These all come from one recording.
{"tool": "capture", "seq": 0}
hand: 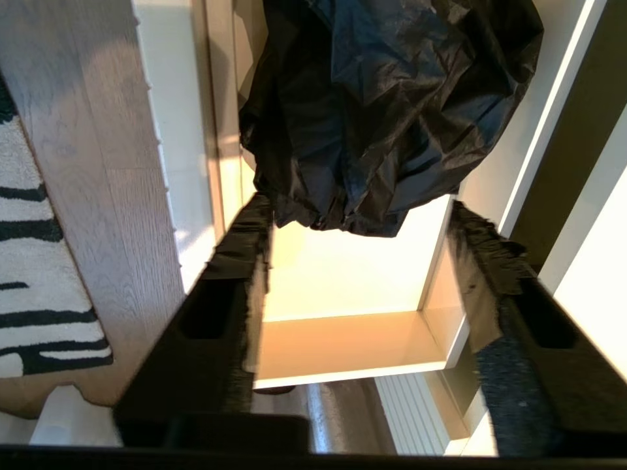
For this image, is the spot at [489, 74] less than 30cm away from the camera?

yes

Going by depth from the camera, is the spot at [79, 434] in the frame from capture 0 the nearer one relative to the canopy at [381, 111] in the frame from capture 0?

no

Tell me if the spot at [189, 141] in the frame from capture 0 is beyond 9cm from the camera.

yes

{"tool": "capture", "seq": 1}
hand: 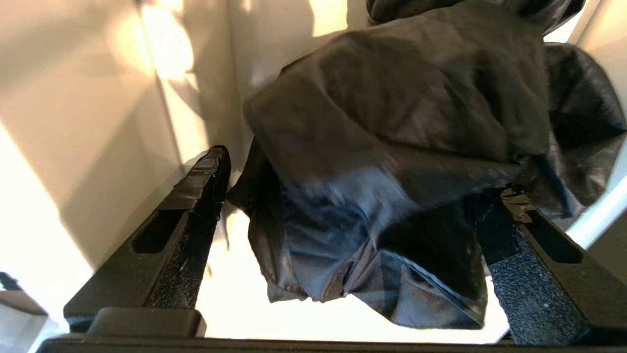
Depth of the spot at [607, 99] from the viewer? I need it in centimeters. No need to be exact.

13cm

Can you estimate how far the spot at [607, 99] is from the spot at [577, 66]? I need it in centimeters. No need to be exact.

2cm

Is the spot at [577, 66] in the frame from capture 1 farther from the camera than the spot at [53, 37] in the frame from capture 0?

no

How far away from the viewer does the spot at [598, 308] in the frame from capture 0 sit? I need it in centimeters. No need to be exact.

27cm

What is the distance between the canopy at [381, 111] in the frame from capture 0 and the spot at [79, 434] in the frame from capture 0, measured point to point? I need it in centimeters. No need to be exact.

88cm

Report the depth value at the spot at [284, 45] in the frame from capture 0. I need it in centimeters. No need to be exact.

21cm

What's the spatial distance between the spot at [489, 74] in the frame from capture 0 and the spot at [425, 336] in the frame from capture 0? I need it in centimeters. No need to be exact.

27cm

